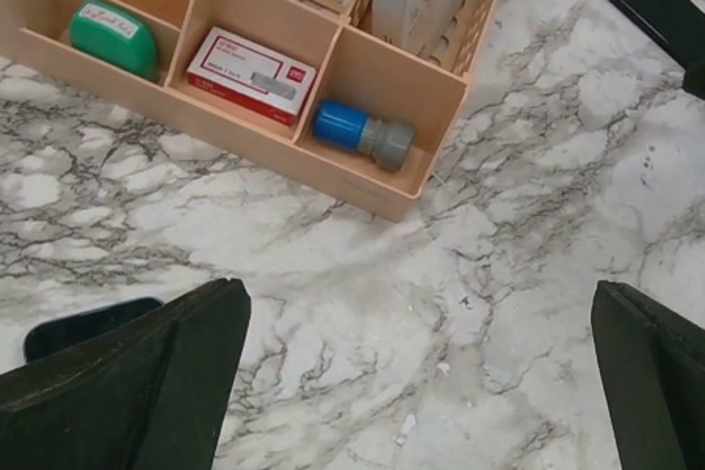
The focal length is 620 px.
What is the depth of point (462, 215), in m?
0.436
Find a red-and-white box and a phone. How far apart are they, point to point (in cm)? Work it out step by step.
Red-and-white box: pixel (237, 69), depth: about 37.3 cm
Phone: pixel (55, 336), depth: about 32.0 cm
Difference in the image plane: about 17.1 cm
Depth difference = 37.3 - 32.0 = 5.3 cm
Total distance = sqrt(difference in the image plane^2 + depth difference^2) = sqrt(17.1^2 + 5.3^2) = 17.9 cm
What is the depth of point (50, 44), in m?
0.344
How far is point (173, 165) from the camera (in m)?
0.382
